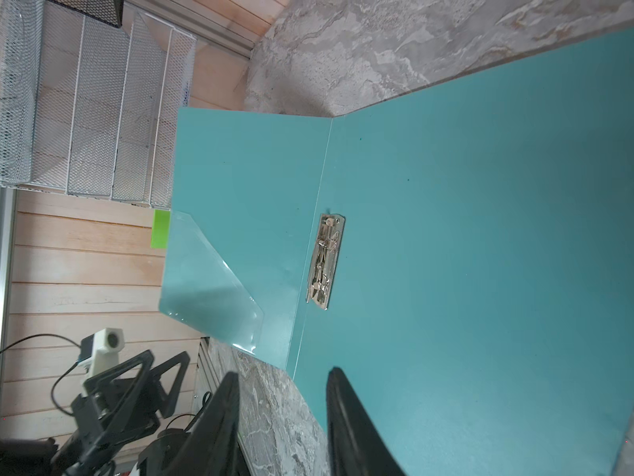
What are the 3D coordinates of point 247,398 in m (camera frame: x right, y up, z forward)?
(-0.119, -0.253, 0.440)

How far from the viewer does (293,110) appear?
0.410 m

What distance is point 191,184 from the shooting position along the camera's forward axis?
36.1 cm

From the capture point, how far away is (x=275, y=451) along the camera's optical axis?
0.356m

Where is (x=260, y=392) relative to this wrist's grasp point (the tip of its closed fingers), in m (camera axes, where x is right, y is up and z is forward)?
(-0.075, -0.174, 0.313)

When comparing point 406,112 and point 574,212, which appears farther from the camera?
point 406,112

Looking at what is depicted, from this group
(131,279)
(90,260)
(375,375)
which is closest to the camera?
(375,375)

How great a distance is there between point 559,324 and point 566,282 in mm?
20

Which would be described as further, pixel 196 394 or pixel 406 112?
pixel 196 394

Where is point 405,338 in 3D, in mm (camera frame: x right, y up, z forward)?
(67, -73, 222)

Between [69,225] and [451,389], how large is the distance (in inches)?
28.01

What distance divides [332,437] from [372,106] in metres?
0.265

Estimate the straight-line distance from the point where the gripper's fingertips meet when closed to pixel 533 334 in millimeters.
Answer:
148

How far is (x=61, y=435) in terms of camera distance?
1.839 feet

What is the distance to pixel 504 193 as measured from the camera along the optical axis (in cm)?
18.0

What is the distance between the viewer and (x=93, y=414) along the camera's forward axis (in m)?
0.257

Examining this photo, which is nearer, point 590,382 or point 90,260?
point 590,382

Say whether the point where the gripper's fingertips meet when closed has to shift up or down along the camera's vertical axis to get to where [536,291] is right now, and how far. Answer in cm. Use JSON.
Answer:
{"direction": "up", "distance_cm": 2.2}

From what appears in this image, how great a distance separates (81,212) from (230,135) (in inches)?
17.36

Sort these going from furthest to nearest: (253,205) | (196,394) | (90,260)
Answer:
1. (196,394)
2. (90,260)
3. (253,205)

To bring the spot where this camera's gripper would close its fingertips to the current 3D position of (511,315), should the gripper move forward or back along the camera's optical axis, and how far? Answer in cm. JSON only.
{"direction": "forward", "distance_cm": 7.8}

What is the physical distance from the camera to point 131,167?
1.526ft

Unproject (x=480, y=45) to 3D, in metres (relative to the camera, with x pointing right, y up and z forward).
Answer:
(0.110, 0.124, 0.201)

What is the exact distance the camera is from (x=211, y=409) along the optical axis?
0.235 feet

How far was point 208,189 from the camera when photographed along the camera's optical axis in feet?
1.155

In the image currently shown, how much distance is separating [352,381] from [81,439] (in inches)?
11.69

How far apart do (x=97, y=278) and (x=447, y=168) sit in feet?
2.329
